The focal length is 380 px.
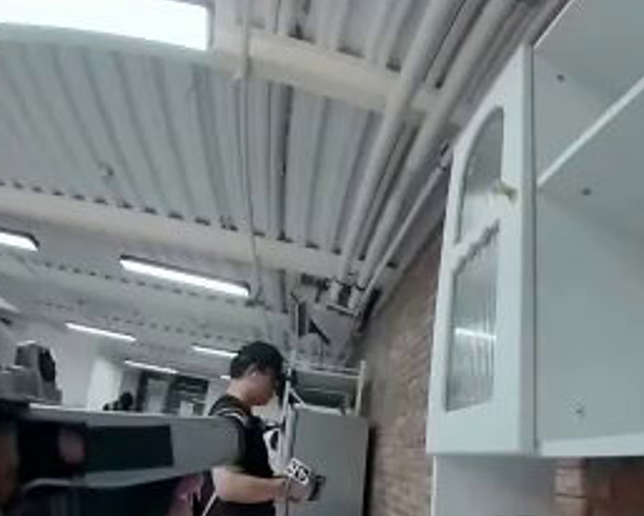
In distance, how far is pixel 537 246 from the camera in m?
0.39

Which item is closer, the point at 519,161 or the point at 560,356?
the point at 560,356

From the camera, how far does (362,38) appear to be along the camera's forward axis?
182.5cm

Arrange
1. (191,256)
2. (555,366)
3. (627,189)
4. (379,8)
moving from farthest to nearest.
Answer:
1. (191,256)
2. (379,8)
3. (627,189)
4. (555,366)

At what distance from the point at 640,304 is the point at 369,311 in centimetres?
375.9

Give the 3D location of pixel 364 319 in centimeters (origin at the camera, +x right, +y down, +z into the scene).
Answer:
(44.1, 66.5, 424.4)

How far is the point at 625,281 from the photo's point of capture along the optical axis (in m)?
0.38

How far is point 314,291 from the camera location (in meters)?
4.24

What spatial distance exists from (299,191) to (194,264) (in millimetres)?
1728

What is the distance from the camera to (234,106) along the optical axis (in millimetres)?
2449

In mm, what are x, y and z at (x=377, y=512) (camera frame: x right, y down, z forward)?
(226, 1628, 2180)

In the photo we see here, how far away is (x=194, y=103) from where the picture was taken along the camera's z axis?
8.206 ft

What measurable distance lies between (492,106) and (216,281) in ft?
12.04

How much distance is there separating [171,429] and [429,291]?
6.517ft

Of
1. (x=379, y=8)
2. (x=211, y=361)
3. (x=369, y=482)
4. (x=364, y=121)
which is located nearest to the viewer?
(x=379, y=8)

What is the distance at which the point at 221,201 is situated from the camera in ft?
11.24

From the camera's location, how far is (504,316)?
0.38m

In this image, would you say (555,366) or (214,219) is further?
(214,219)

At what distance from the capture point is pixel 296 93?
2268 mm

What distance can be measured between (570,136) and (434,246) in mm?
1725

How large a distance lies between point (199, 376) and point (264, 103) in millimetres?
3528

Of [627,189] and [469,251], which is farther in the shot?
[469,251]

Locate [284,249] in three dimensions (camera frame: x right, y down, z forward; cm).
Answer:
(-34.7, -8.2, 381.3)
